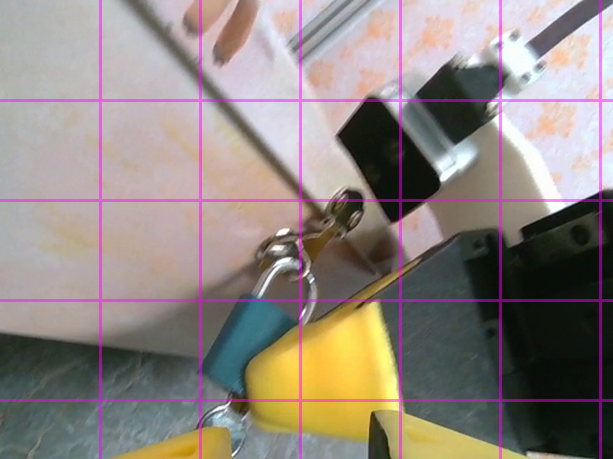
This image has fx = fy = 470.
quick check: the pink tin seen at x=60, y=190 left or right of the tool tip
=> left
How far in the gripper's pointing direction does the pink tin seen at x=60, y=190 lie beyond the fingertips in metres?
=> approximately 0.012 m
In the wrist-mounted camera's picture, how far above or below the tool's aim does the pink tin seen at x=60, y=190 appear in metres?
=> up by 0.047 m
